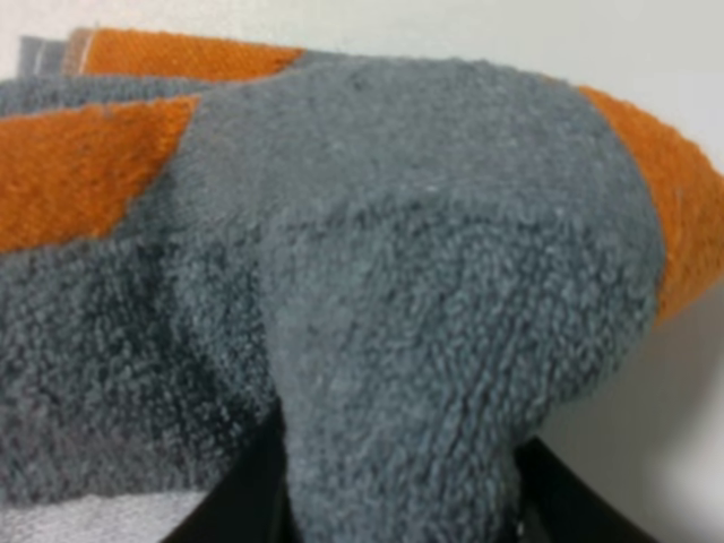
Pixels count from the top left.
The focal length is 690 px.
Estimate depth: the spot at <25, 35>. Reply in plain English.
I'd estimate 146 mm.
Estimate depth: the spot at <687, 449>. Reply in plain English.
I'd estimate 119 mm.
Estimate depth: the spot at <694, 378>. Reply in plain English.
I'd estimate 120 mm.
Estimate depth: the spot at <139, 243>. Reply in plain English.
I'd estimate 104 mm.
Estimate depth: the spot at <173, 46>. Reply in plain English.
I'd estimate 127 mm.
